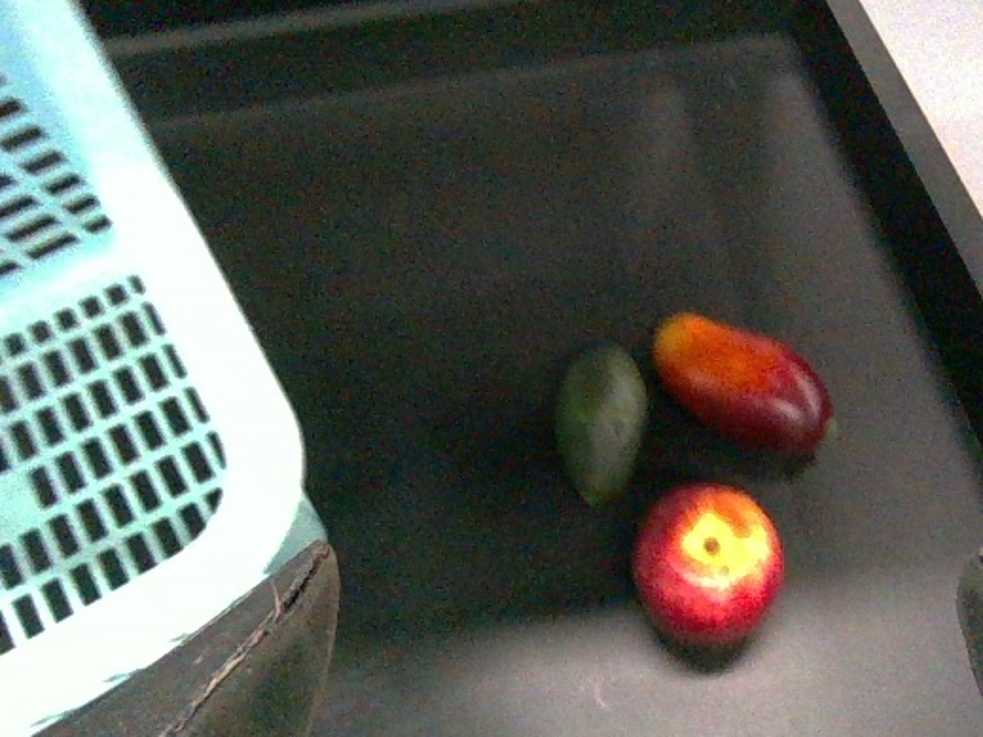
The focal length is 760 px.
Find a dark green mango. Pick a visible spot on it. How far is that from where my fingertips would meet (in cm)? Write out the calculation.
Where the fingertips would meet: at (645, 574), depth ≈ 10.0 cm
Dark green mango: at (599, 419), depth ≈ 44.0 cm
Ahead = object depth - fingertip depth = 44.0 - 10.0 = 34.0 cm
Right of the fingertips ≈ 0.0 cm
Down from the fingertips ≈ -1.4 cm
Distance = sqrt(ahead^2 + right^2 + down^2) = sqrt(34.0^2 + 0.0^2 + (-1.4)^2) = 34.0 cm
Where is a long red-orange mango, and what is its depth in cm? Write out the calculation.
Position in the image: (745, 379)
Edges: (653, 359), (833, 413)
Span in pixels = sqrt((833 - 653)^2 + (413 - 359)^2) = 188 px
Actual span ≈ 11.3 cm
Depth = focal length * actual span / span in pixels = 760 * 11.3 / 188 = 45.7 cm
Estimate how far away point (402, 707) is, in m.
0.405
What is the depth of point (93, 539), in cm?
36.2
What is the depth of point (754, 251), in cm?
56.5
